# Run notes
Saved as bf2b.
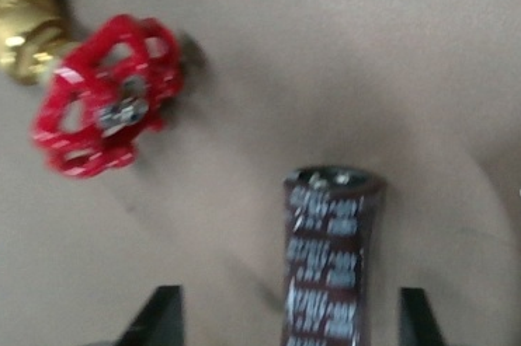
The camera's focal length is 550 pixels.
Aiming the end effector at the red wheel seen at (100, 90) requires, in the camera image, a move up.
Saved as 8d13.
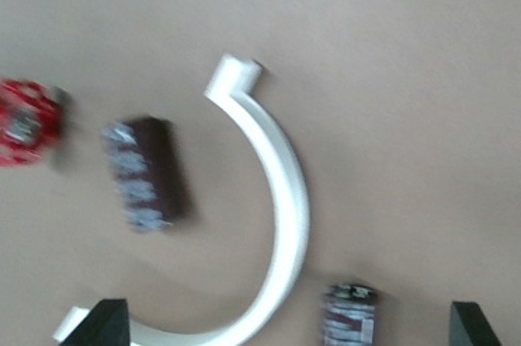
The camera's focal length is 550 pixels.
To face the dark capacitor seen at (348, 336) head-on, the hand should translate 23 mm right and 51 mm down.
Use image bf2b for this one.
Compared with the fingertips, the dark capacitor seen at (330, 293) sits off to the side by 13 mm right.
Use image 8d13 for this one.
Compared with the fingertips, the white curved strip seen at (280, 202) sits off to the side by 12 mm left.
